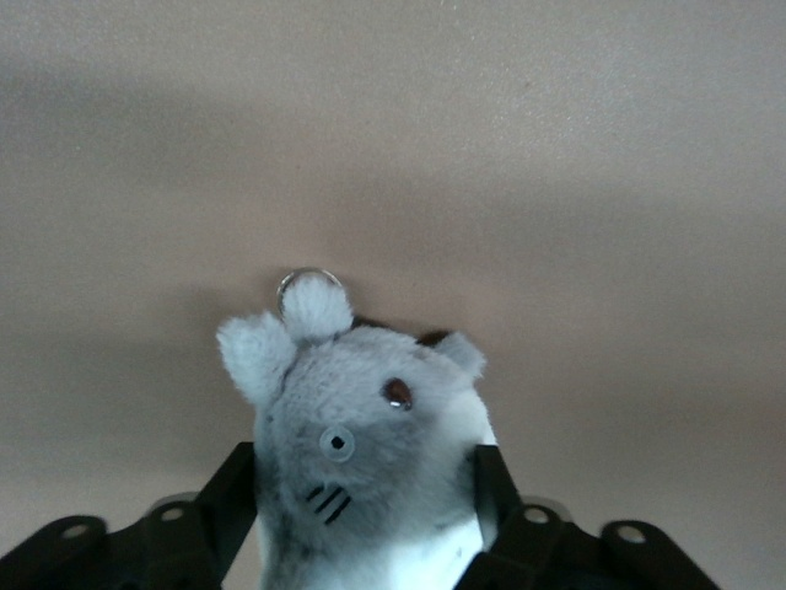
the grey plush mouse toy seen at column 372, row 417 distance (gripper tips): 4.0 cm
